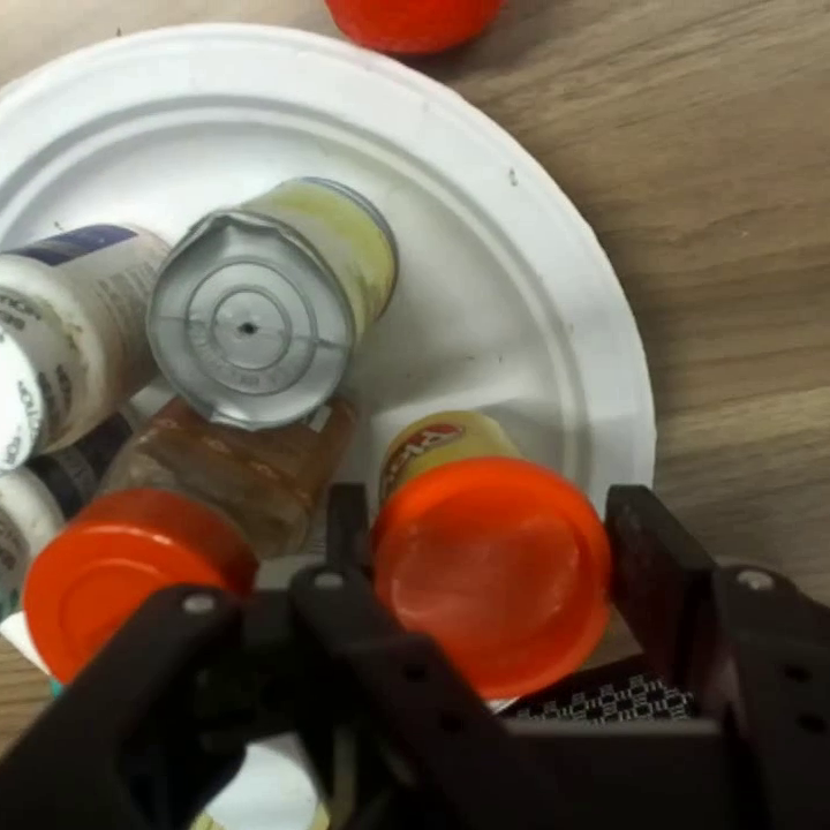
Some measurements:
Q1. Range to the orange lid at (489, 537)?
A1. 16.2 centimeters.

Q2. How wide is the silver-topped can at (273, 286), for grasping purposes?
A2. 4.2 centimeters.

